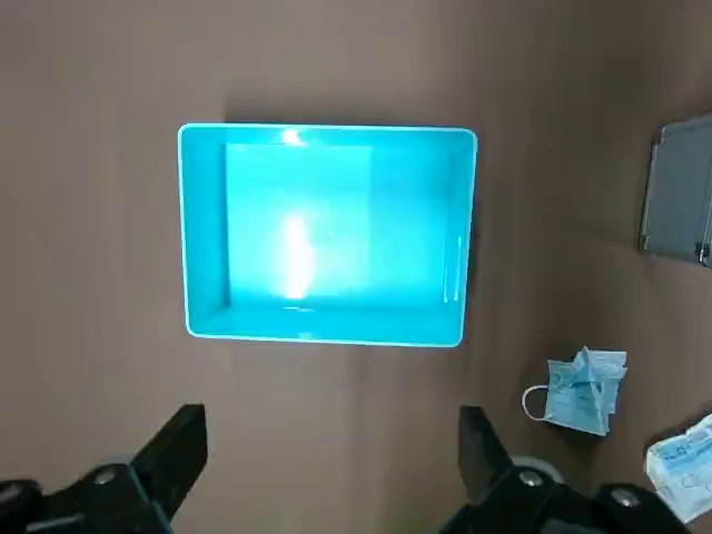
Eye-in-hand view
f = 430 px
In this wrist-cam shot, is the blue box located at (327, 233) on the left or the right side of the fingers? left
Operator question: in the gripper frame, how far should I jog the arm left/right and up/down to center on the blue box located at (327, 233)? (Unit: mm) 39 mm to the left / 50 mm up
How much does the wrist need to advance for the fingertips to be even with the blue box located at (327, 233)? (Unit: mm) roughly 428 mm
